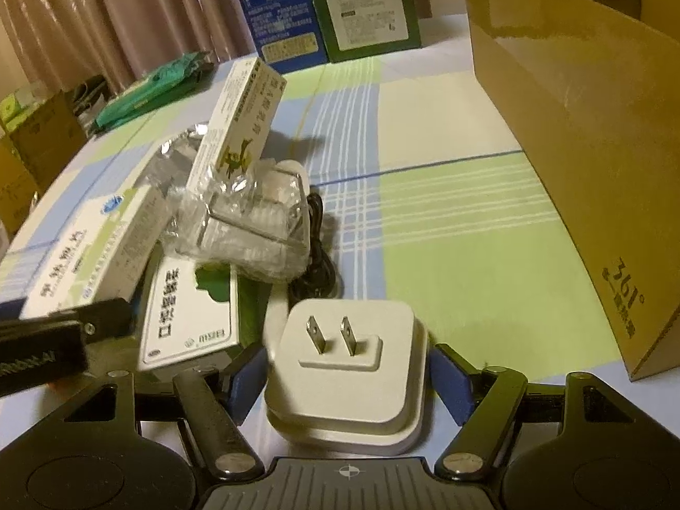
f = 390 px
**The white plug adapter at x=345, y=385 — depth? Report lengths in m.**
Depth: 0.119 metres.

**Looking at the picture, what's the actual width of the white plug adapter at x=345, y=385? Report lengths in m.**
I'd put it at 0.052 metres.

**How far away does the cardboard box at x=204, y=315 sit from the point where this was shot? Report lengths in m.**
That's 0.178 metres.

